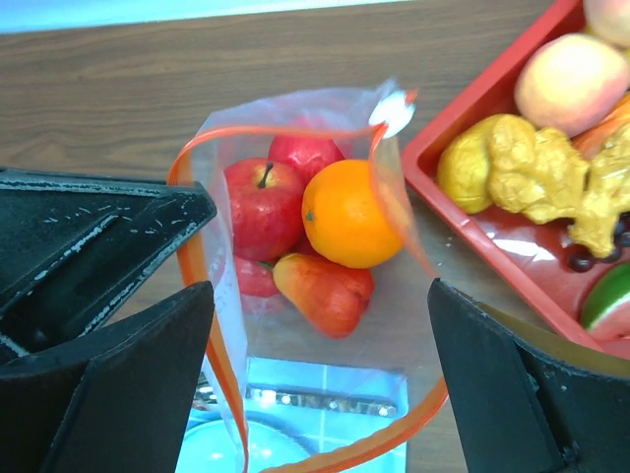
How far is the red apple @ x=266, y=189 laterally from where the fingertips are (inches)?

left: 1.6 inches

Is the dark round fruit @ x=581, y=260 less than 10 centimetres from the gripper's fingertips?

no

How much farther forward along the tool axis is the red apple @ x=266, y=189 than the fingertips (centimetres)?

13.4 centimetres

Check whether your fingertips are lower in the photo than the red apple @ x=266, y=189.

yes

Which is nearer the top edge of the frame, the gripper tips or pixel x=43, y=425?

the gripper tips

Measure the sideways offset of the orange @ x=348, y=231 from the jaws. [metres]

right: 0.018 metres

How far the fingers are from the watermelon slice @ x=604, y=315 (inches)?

11.2 inches

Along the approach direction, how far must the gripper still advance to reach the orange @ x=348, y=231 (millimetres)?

80 millimetres

